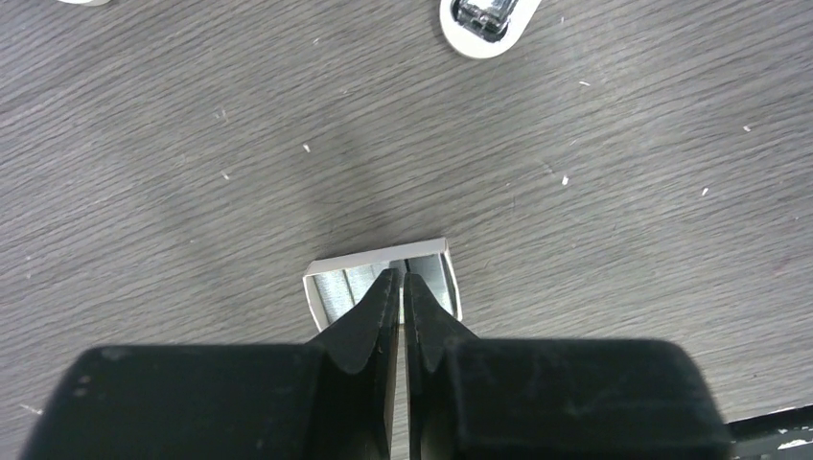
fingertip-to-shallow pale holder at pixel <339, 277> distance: 2.5 cm
